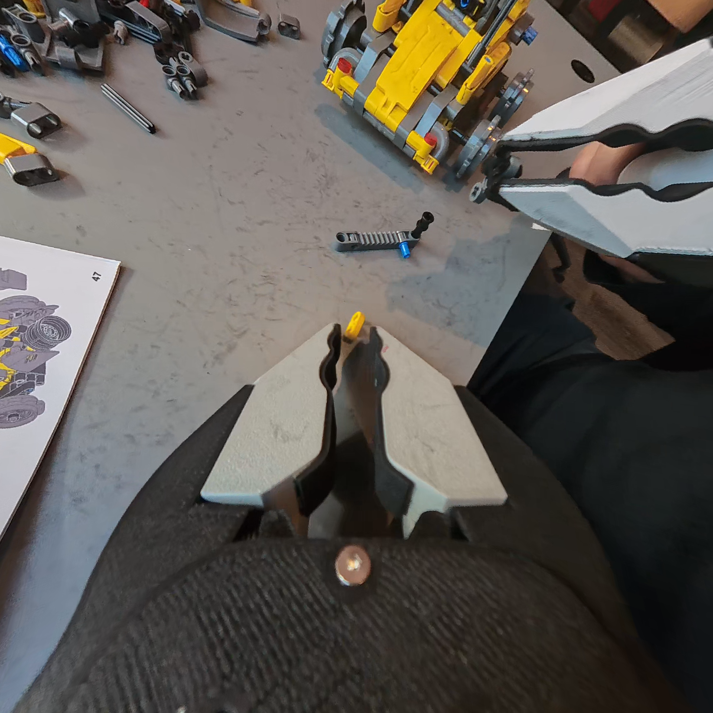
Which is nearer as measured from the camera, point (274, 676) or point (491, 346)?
point (274, 676)

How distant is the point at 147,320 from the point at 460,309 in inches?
6.62

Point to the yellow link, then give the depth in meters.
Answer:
(354, 323), 0.154 meters

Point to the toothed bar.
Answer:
(380, 238)

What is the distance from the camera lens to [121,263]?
0.135 metres

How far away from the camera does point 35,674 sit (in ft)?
0.303

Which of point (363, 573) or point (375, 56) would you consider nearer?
point (363, 573)

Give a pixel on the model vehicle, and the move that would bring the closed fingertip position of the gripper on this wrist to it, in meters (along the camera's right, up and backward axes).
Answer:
[424, 73], offset (0.039, 0.148, -0.019)

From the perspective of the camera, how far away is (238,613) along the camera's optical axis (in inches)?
1.76

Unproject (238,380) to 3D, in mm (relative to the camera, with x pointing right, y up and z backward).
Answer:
(-53, -11, -136)

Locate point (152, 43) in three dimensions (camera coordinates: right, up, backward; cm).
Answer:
(-11.7, 18.0, -17.2)

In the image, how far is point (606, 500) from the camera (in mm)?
159

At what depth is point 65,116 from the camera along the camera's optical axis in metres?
0.146

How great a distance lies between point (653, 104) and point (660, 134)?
0.010m

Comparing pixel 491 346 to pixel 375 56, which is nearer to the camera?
pixel 375 56

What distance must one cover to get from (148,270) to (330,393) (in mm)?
110

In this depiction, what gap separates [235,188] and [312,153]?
0.187 ft

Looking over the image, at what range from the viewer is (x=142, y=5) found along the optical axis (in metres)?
0.169

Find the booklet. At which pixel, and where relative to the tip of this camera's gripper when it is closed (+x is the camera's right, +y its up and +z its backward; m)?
(46, 339), offset (-0.121, -0.008, 0.035)

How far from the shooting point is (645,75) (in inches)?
3.88

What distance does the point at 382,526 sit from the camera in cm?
13.7
